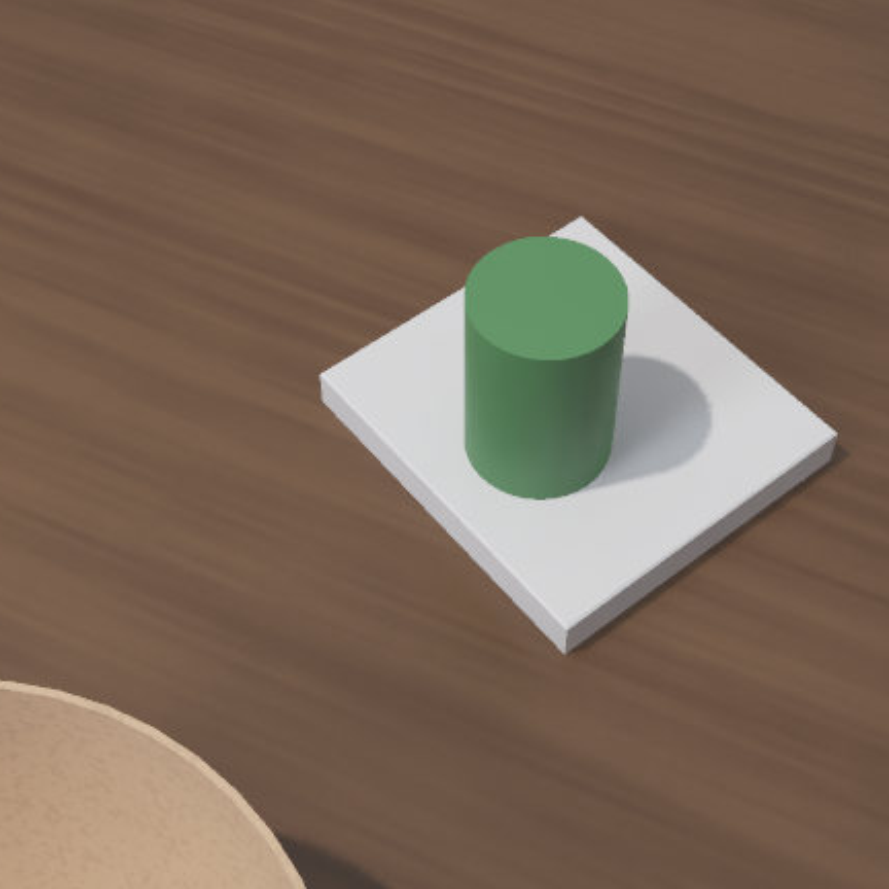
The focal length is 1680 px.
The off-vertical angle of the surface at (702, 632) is 90 deg.
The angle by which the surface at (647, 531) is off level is 0 deg.
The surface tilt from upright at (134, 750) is 3 deg.
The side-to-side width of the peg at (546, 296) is 0.029 m.
